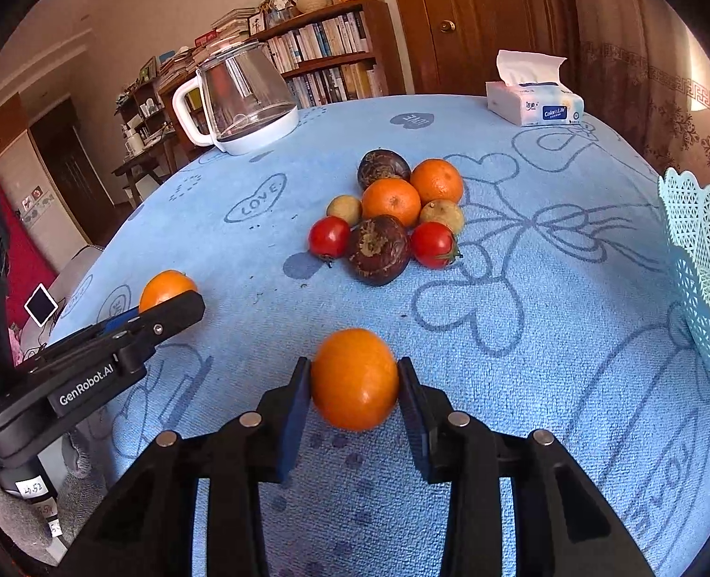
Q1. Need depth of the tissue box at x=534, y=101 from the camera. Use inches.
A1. 9.9 inches

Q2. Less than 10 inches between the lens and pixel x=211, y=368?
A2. Yep

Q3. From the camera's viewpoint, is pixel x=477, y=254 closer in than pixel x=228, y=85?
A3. Yep

